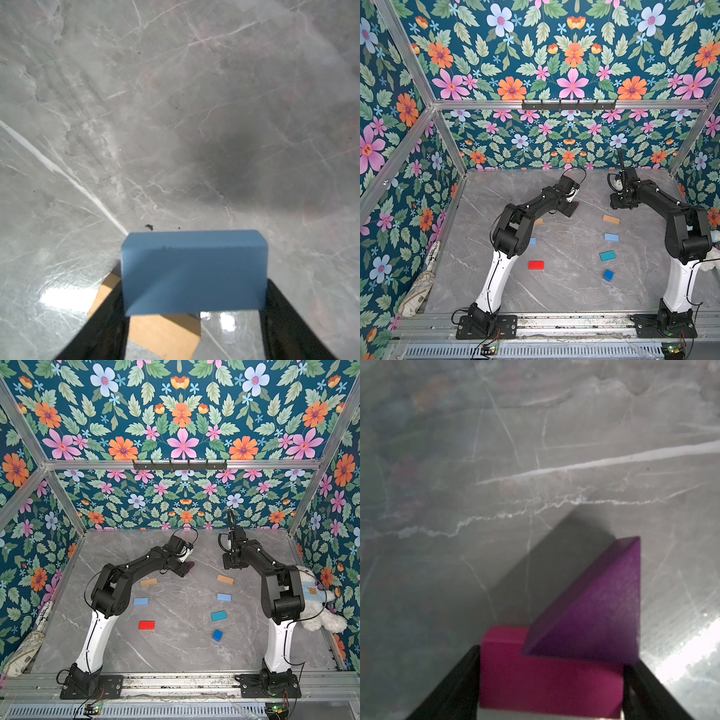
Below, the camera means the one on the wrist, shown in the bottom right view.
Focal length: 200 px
From the tips of the fingers, how far is it to the magenta block at pixel (549, 681)?
=> approximately 1.7 cm
